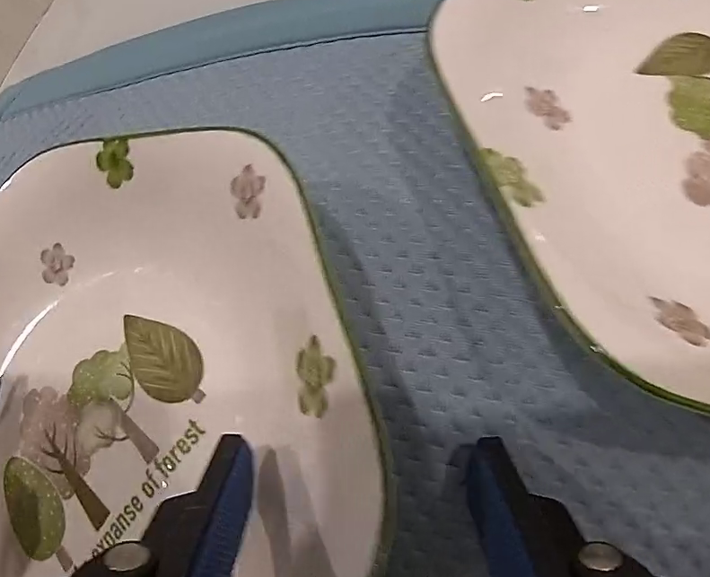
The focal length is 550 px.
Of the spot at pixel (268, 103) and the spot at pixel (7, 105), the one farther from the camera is the spot at pixel (7, 105).
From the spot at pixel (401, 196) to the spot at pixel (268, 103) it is seven centimetres.
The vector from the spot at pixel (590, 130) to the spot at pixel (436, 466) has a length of eleven centimetres.
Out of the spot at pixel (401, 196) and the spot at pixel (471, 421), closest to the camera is the spot at pixel (471, 421).
